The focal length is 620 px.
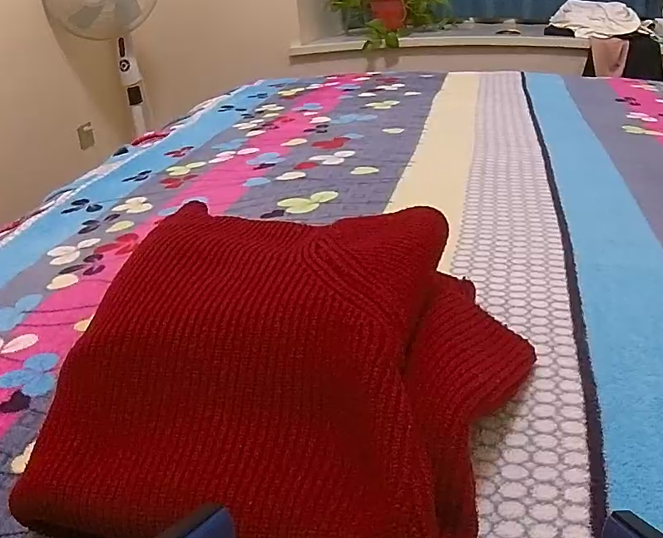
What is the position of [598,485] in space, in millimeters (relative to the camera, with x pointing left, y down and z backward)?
(-145, 116, -304)

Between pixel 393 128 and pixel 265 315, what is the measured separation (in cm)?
81.4

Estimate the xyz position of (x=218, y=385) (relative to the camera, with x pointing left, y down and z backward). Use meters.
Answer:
(0.059, 0.058, -0.314)

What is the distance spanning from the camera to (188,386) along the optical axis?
318 mm

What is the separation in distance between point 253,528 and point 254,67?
7.128 feet

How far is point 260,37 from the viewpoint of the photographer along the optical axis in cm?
218.0

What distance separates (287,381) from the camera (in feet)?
0.997

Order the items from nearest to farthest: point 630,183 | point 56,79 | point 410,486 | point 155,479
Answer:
point 410,486 → point 155,479 → point 630,183 → point 56,79

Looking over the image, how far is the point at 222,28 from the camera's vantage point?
2182 mm

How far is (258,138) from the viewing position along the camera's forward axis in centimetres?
113.2

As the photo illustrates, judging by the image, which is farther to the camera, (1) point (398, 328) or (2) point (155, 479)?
(1) point (398, 328)

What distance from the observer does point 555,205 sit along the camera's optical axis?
696mm

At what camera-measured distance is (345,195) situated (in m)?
0.786

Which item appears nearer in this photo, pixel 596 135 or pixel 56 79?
pixel 596 135

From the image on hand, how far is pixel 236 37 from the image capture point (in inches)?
86.14

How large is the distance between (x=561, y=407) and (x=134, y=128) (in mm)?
2235

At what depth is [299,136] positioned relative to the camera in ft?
3.589

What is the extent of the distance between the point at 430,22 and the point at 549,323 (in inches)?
81.51

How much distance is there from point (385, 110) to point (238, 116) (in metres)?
0.325

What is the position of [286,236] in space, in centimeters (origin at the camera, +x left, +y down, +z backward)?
(3.2, -2.3, -44.5)

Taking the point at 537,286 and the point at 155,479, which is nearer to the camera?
the point at 155,479

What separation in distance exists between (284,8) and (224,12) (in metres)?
0.224

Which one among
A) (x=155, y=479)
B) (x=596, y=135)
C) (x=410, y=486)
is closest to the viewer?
(x=410, y=486)
